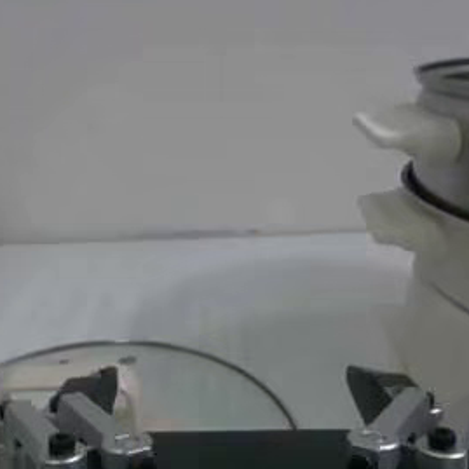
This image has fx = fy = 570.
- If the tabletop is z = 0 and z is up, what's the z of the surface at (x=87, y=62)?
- 21.5 cm.
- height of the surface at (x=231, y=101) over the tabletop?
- 16.5 cm.
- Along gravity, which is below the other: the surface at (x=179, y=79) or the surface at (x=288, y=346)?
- The surface at (x=288, y=346).
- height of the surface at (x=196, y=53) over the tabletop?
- 22.0 cm.
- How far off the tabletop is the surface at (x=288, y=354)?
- 0.0 cm.
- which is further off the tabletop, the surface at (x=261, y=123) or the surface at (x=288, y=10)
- The surface at (x=288, y=10).
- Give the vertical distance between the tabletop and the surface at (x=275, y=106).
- 15.8 cm.
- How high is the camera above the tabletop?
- 25.7 cm.
